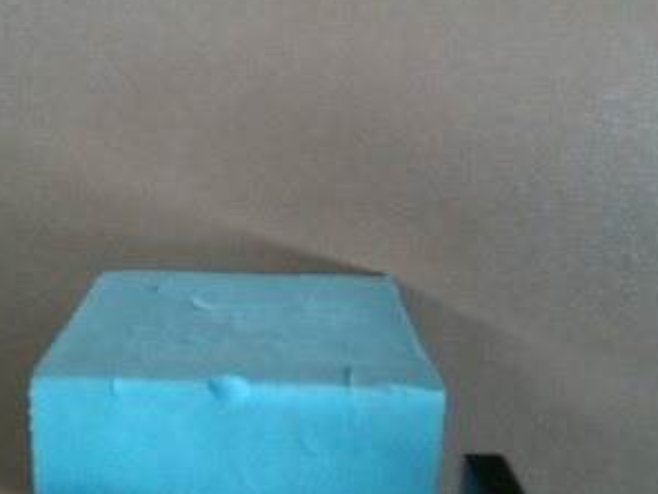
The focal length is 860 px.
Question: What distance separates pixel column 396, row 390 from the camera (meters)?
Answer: 0.130

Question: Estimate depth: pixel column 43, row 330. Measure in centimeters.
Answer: 18.5

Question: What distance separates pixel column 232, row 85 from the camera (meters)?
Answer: 0.174

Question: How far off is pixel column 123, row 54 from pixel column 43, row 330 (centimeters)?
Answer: 6.2

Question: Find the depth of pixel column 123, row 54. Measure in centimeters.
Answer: 17.1

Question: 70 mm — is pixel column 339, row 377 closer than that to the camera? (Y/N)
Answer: N

